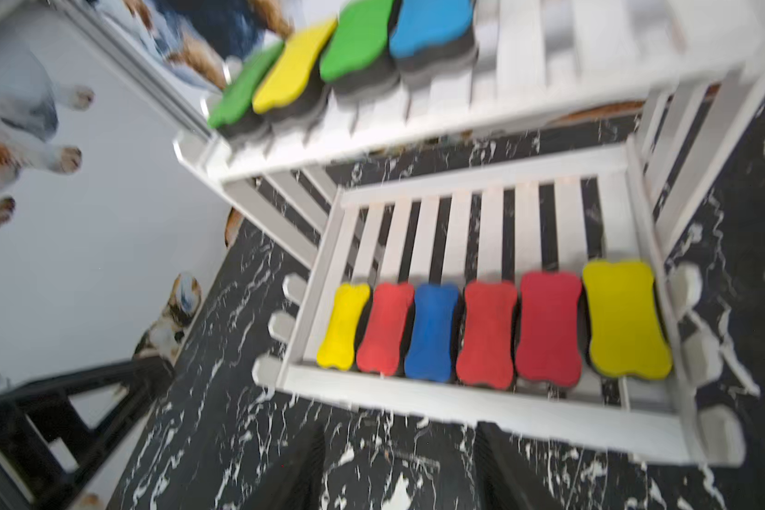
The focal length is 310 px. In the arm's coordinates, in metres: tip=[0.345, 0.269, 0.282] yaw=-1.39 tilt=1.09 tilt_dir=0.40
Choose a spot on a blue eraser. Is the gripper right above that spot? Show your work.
Blue eraser: pixel (427, 362)
Going straight down, the gripper lands at: (508, 468)
Gap right in the image: about -0.028 m
Gap up in the image: about 0.055 m
Image right, in the arm's axes = (cos(yaw), sin(yaw)) = (cos(-1.39), sin(-1.39)) = (0.180, -0.984)
Image up, in the arm's axes = (-sin(yaw), cos(yaw)) = (0.984, 0.180)
Move = gap right * image right + gap up * image up = -0.028 * (0.180, -0.984) + 0.055 * (0.984, 0.180) = (0.049, 0.037) m
New position = tip + move = (0.345, 0.269) + (0.049, 0.037) = (0.394, 0.306) m
Distance to move = sqrt(0.049^2 + 0.037^2) = 0.061 m
Lined up (within 0.02 m)? 0.061 >= 0.02, so no
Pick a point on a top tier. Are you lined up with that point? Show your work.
Top tier: pixel (575, 49)
Going straight down, the gripper lands at: (508, 468)
Gap right in the image: about 0.083 m
Gap up in the image: about 0.129 m
Image right, in the arm's axes = (cos(yaw), sin(yaw)) = (cos(-1.39), sin(-1.39)) = (0.180, -0.984)
Image up, in the arm's axes = (-sin(yaw), cos(yaw)) = (0.984, 0.180)
Move = gap right * image right + gap up * image up = 0.083 * (0.180, -0.984) + 0.129 * (0.984, 0.180) = (0.142, -0.058) m
New position = tip + move = (0.345, 0.269) + (0.142, -0.058) = (0.487, 0.211) m
Distance to move = sqrt(0.142^2 + (-0.058)^2) = 0.153 m
Lined up (within 0.02 m)? 0.153 >= 0.02, so no
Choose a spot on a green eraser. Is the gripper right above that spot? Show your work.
Green eraser: pixel (359, 41)
Going straight down, the gripper lands at: (508, 468)
Gap right in the image: about -0.009 m
Gap up in the image: about 0.164 m
Image right, in the arm's axes = (cos(yaw), sin(yaw)) = (cos(-1.39), sin(-1.39)) = (0.180, -0.984)
Image up, in the arm's axes = (-sin(yaw), cos(yaw)) = (0.984, 0.180)
Move = gap right * image right + gap up * image up = -0.009 * (0.180, -0.984) + 0.164 * (0.984, 0.180) = (0.160, 0.038) m
New position = tip + move = (0.345, 0.269) + (0.160, 0.038) = (0.505, 0.307) m
Distance to move = sqrt(0.160^2 + 0.038^2) = 0.164 m
Lined up (within 0.02 m)? 0.164 >= 0.02, so no
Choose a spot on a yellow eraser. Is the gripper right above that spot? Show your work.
Yellow eraser: pixel (353, 295)
Going straight down, the gripper lands at: (508, 468)
Gap right in the image: about -0.093 m
Gap up in the image: about 0.117 m
Image right, in the arm's axes = (cos(yaw), sin(yaw)) = (cos(-1.39), sin(-1.39)) = (0.180, -0.984)
Image up, in the arm's axes = (-sin(yaw), cos(yaw)) = (0.984, 0.180)
Move = gap right * image right + gap up * image up = -0.093 * (0.180, -0.984) + 0.117 * (0.984, 0.180) = (0.098, 0.113) m
New position = tip + move = (0.345, 0.269) + (0.098, 0.113) = (0.443, 0.382) m
Distance to move = sqrt(0.098^2 + 0.113^2) = 0.150 m
Lined up (within 0.02 m)? 0.150 >= 0.02, so no
